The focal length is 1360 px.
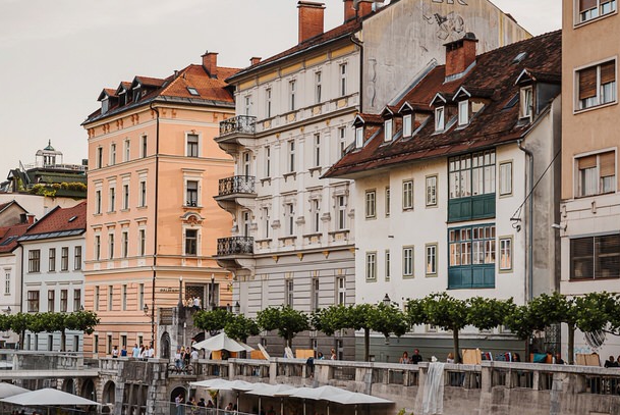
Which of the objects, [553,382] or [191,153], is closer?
[553,382]

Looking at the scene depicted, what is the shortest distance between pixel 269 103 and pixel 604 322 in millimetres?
33127

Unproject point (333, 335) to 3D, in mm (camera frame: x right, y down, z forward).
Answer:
(1011, 5543, 58533)

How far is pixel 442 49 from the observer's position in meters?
62.3

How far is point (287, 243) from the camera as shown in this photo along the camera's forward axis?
63976 mm

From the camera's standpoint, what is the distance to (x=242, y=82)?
69.3 metres

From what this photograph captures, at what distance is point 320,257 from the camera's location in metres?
61.3

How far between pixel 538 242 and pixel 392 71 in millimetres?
16020

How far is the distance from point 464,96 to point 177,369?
59.5ft

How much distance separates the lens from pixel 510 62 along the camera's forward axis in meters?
54.6

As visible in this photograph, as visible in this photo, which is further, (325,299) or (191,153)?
(191,153)

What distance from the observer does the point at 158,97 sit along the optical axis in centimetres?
7853

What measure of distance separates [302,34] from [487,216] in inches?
890

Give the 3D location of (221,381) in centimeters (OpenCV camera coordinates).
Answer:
(-351, 690, 5353)

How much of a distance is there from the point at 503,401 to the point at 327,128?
25.8 m

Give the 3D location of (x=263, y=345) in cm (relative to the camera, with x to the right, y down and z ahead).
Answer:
(-222, 652, 6419)

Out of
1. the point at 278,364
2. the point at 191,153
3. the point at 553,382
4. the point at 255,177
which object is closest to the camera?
the point at 553,382

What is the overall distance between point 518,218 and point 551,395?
38.8 feet

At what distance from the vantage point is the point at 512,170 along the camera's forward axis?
47.3 meters

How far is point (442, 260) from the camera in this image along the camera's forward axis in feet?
168

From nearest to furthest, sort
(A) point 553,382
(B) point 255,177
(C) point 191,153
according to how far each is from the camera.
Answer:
(A) point 553,382, (B) point 255,177, (C) point 191,153

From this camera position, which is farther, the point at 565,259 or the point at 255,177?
the point at 255,177

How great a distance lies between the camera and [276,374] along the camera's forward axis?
52.0 meters
